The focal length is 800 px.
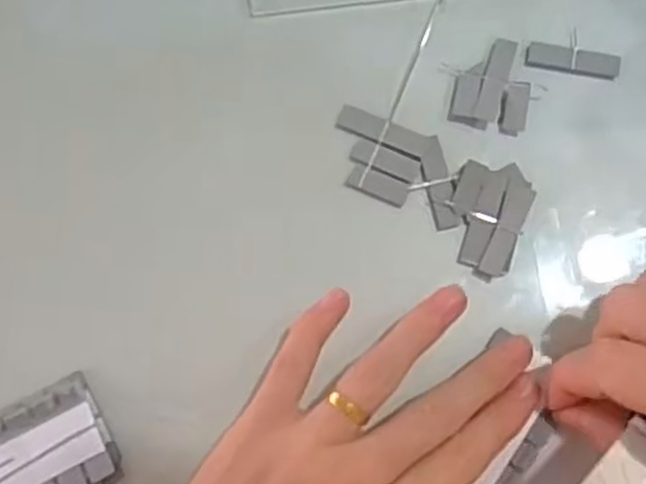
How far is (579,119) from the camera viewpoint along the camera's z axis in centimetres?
32.5

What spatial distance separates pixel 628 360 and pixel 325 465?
107 millimetres

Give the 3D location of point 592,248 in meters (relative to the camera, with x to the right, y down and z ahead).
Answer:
(0.109, 0.003, 0.317)

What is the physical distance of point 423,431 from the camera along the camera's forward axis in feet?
0.933

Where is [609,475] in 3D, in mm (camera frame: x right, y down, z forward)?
(93, 76, 254)

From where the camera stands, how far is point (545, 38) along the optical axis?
0.332 meters

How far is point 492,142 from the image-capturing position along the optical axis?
0.325 metres

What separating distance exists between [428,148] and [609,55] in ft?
0.288

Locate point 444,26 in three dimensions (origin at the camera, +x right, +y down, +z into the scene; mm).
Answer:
(52, -92, 335)

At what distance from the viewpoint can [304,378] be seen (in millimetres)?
295

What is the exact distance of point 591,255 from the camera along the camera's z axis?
0.316 meters

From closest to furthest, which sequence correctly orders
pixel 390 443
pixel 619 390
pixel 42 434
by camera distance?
pixel 619 390 < pixel 390 443 < pixel 42 434

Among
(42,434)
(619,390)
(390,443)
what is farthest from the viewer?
(42,434)

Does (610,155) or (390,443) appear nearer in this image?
(390,443)

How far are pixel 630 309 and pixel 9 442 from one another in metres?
0.231

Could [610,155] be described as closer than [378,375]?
No

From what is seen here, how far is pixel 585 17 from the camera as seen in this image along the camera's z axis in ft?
1.086

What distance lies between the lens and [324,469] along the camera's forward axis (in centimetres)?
27.3

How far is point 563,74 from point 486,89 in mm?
33

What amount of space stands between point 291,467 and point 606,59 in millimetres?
208

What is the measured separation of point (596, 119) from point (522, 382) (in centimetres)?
11.6

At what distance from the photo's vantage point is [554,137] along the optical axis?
32.4 cm

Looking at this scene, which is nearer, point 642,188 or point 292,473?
point 292,473
